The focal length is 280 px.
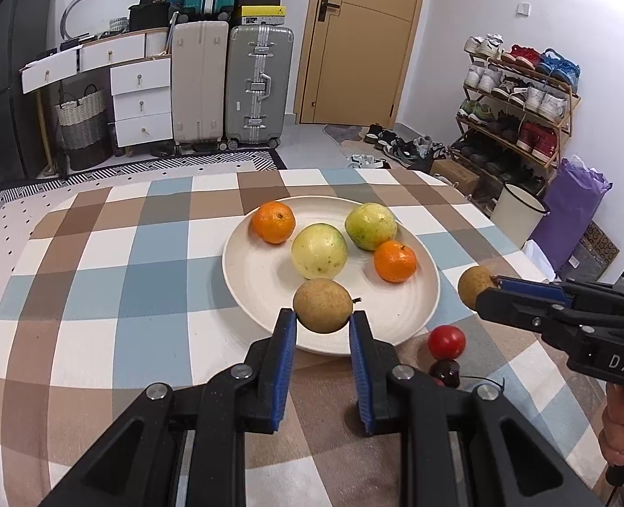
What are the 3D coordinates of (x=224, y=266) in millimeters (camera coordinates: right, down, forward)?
(-91, 14, 280)

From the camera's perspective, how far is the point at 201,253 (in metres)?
0.340

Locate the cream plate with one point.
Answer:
[257, 279]

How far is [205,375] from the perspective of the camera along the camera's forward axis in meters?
0.226

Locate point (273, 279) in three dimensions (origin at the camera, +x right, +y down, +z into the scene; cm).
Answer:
(-4.4, 2.9, 32.1)

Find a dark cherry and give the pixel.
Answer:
(445, 371)

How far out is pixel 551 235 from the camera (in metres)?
1.225

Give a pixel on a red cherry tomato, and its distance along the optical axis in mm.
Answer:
(446, 341), 248 mm

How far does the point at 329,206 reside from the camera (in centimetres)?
41.5

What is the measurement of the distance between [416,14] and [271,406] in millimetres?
3285

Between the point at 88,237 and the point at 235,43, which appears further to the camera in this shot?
the point at 235,43

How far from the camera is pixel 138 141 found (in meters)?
1.622

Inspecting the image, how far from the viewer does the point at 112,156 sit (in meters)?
1.695

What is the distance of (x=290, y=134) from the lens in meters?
2.305

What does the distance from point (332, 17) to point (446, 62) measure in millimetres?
1157

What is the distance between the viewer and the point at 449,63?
6.417 feet

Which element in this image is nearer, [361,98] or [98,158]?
[98,158]

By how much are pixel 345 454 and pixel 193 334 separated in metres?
0.180

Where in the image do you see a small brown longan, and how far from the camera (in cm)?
(322, 305), 12.5 cm

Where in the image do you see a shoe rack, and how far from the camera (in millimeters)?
(518, 96), 1212 millimeters

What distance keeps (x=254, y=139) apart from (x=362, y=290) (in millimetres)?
1823
